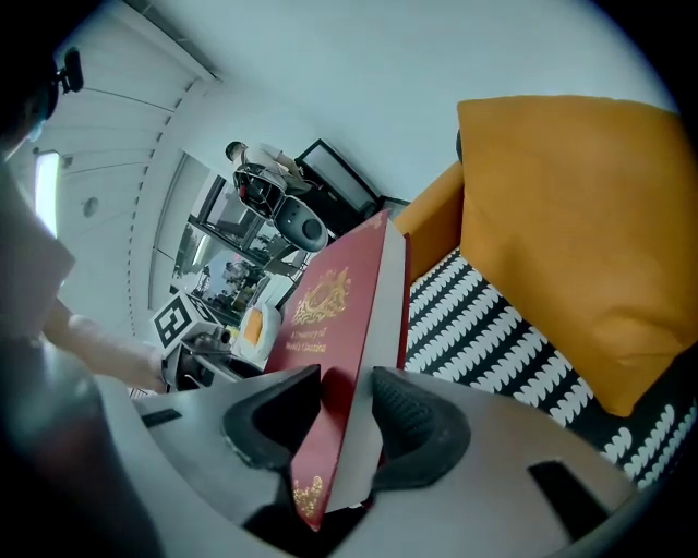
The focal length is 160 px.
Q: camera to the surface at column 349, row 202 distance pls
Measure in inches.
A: about 71.4 inches
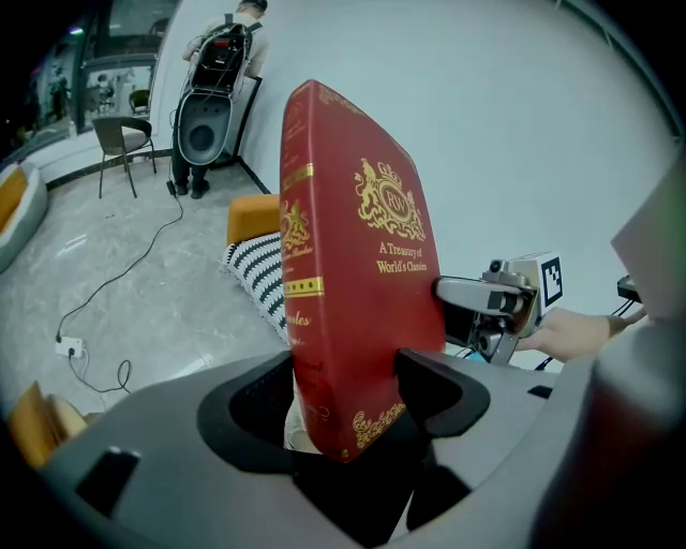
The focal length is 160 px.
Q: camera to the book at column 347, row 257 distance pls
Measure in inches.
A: about 3.0 inches
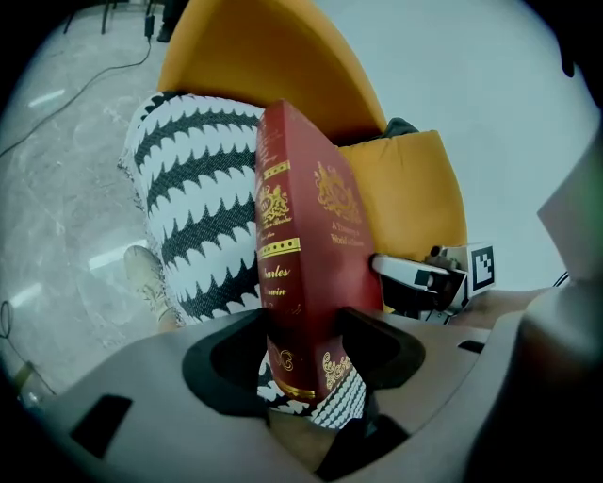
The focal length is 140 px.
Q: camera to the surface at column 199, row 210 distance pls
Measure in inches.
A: about 4.8 inches
